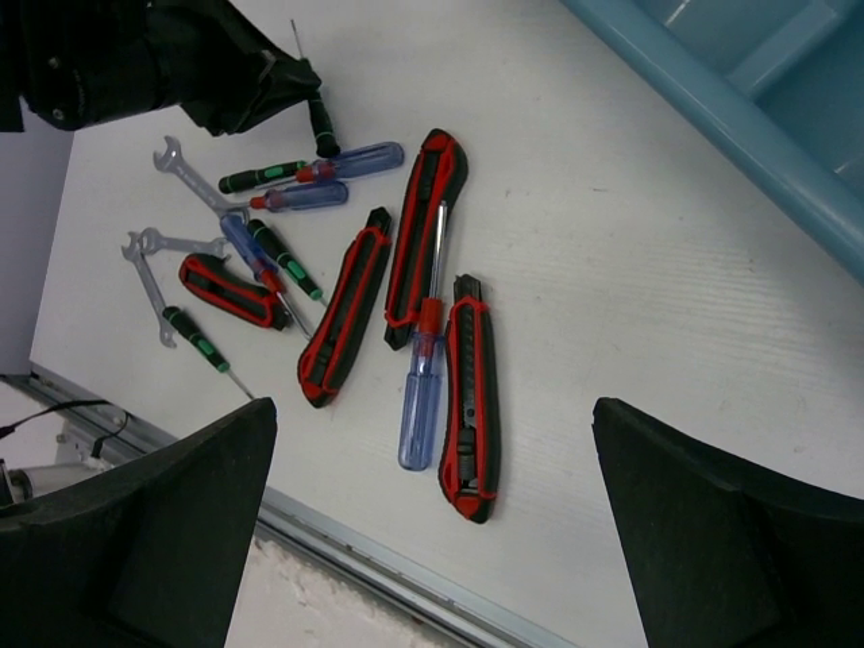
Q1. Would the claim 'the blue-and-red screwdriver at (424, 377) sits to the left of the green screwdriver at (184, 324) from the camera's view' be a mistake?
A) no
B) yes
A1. B

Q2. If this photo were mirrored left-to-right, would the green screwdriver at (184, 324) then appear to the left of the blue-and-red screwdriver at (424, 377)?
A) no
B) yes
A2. A

